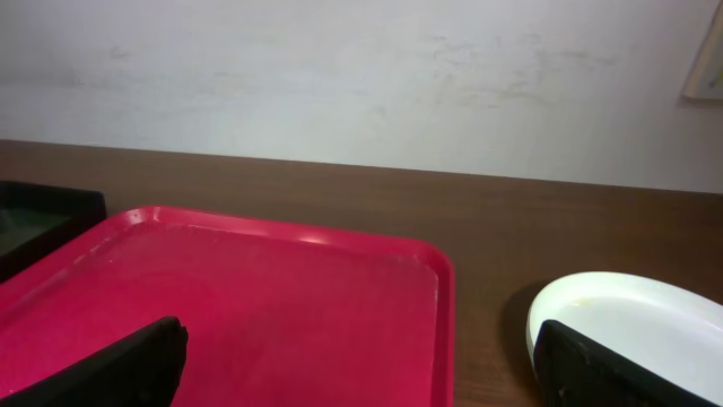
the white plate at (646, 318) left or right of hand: right
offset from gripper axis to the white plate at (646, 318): right by 25 cm / down by 15 cm
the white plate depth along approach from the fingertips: 18 cm
